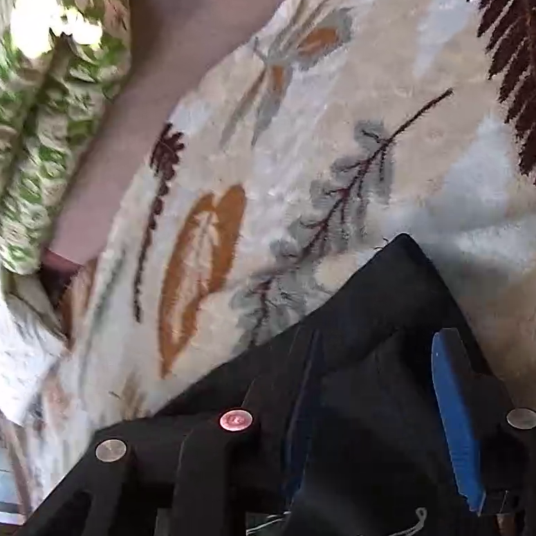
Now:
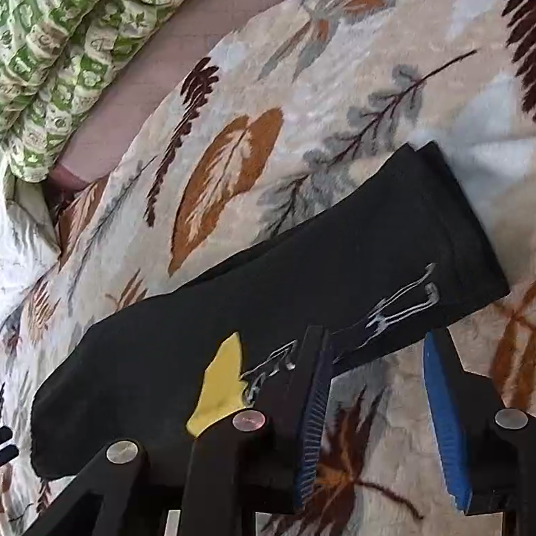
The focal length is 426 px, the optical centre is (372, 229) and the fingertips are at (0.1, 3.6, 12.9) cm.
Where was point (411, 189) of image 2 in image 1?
[392, 299]
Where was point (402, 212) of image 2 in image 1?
[388, 328]
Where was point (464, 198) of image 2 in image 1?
[457, 309]
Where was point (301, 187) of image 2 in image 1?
[268, 292]
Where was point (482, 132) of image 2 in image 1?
[472, 208]
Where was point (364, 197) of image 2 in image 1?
[342, 307]
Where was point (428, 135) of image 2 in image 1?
[405, 217]
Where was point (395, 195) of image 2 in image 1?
[375, 306]
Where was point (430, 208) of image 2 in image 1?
[419, 322]
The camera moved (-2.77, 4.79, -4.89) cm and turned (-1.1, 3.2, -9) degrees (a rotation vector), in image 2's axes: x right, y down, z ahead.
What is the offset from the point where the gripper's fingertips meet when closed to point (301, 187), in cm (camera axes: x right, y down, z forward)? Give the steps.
Match in image 1: (268, 292)
Lens distortion: small
Without the rotation = (268, 292) rotated by (1.1, -3.2, 9) degrees = (235, 265)
Disparity in y = 265 − 187 = 78 px
Pixels from centre = 265 − 229 = 36 px
Depth = (focal length × move down − pixels from centre × move ahead) ÷ disparity = (426 × 4.79 − 36 × (-4.89)) ÷ 78 = (2040.54 − (-176.04)) ÷ 78 = 2216.58 ÷ 78 = 28.4 cm
Right of the camera = (x − centre x) × depth ÷ focal length = (301 − 372) × 28.4 ÷ 426 = -4.7 cm
Down from the camera = (y − centre y) × depth ÷ focal length = (187 − 229) × 28.4 ÷ 426 = -2.8 cm
From the fingertips = (right, down, depth) − fingertips = (-4.7, -2.8, 28.4) − (0.1, 3.6, 12.9) = (-4.8, -6.4, 15.5) cm
If I closed now, would that point be between the fingertips? no
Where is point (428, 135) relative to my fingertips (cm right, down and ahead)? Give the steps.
Match in image 1: (405, 217)
Lens distortion: small
Without the rotation = (405, 217) rotated by (1.1, -3.2, 9) degrees = (383, 212)
Disparity in y = 212 − 135 = 77 px
Pixels from centre = 212 − 229 = -17 px
Depth = (focal length × move down − pixels from centre × move ahead) ÷ disparity = (426 × 4.79 − (-17) × (-4.89)) ÷ 77 = (2040.54 − 83.13) ÷ 77 = 1957.41 ÷ 77 = 25.4 cm
Right of the camera ≈ 3.4 cm
Down from the camera ≈ -5.8 cm
From the fingertips = (right, down, depth) − fingertips = (3.4, -5.8, 25.4) − (0.1, 3.6, 12.9) = (3.3, -9.4, 12.5) cm
If I closed now, would that point be between the fingertips? no
